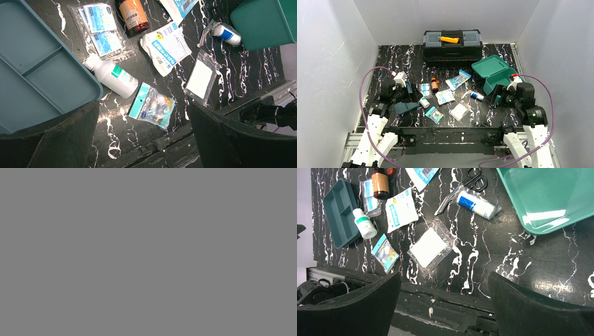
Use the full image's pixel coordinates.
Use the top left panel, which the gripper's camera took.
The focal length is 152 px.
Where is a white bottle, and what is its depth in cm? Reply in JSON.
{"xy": [111, 78], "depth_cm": 26.5}
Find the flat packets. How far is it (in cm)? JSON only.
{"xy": [166, 47], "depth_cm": 34.5}
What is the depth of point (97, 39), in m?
0.291
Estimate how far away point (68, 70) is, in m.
0.271
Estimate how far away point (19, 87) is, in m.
0.241
